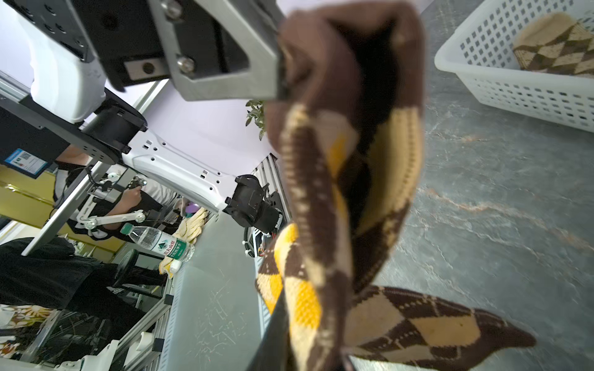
Input: How far back from the lens is the point at 531,272 (centimeters)?
Output: 21.2 cm.
Input: How far back from the lens is the point at 92,211 (centimeters)?
Output: 105.7 cm.
Input: Estimate how far from the lens the point at 109,19 is. (Unit: centimeters)
Output: 8.4 cm.
